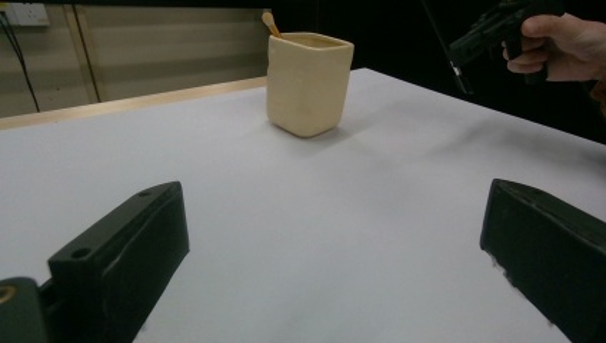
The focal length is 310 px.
To pick up the cream square cup, how wide is it across? I need it in cm.
Roughly 10 centimetres.
Give me the range from the camera to the cream square cup. I need it in cm.
Roughly 34 centimetres.
From the tan stick seen at x=269, y=23, how far is the cream square cup seen at x=308, y=82? I need it in cm.
Roughly 8 centimetres.
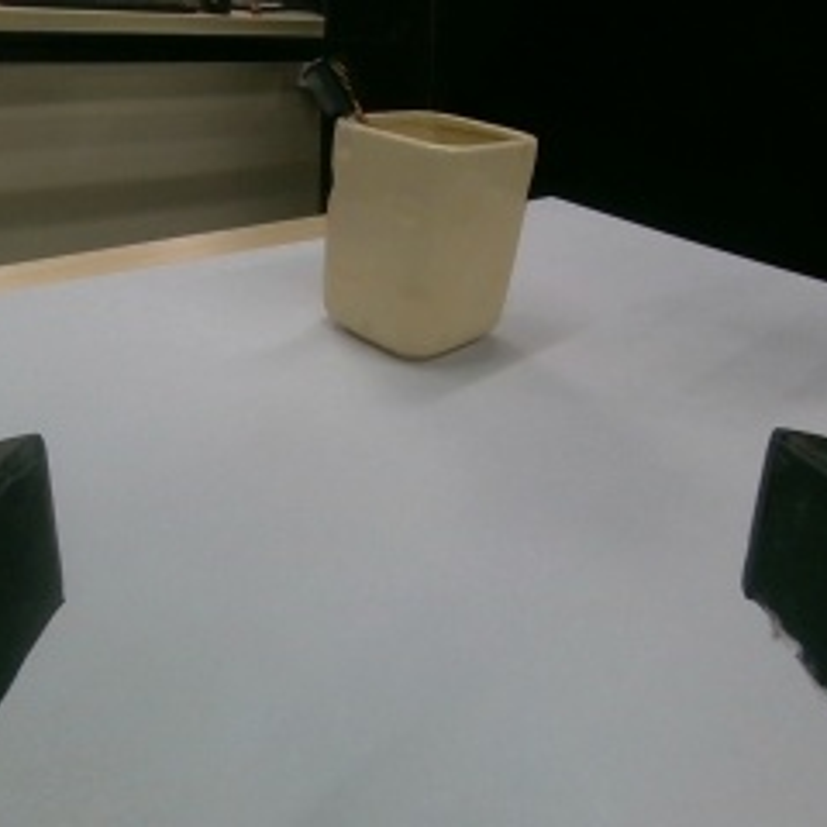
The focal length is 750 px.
To pick up the cup, how wide is it across? I need it in cm.
Roughly 10 centimetres.
Give me the range from the camera to the cup. I need it in cm.
Roughly 35 centimetres.
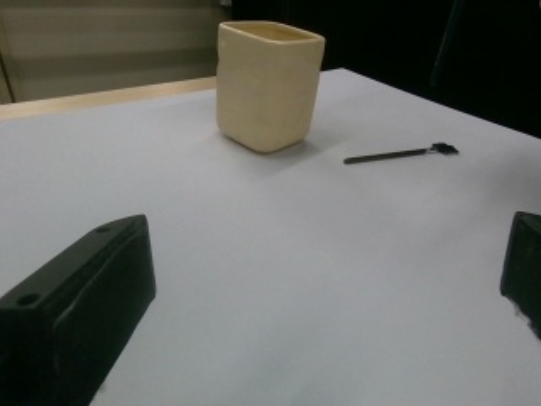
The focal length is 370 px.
Give me the range from the camera to the thin black brush. I need it in cm.
Roughly 41 centimetres.
